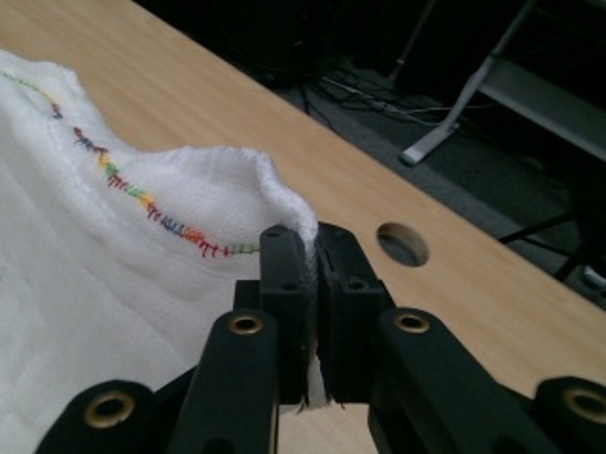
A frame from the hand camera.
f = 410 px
Camera distance of the surface at (447, 210) (cm)? Round it.
42 cm

Depth to the surface at (290, 123), please. [cm] Round it.
44 cm

Which sits in front relative to the camera, the surface at (425, 381) or the surface at (245, 55)?
the surface at (425, 381)

Check whether the distance from the camera to the surface at (19, 282) exceeds 24 cm. (yes/no)
no

In this image, which is closer: the surface at (516, 29) or the surface at (368, 84)?
the surface at (516, 29)

The surface at (368, 84) is how far from the surface at (425, 381) (cm)? Round it.
216 cm

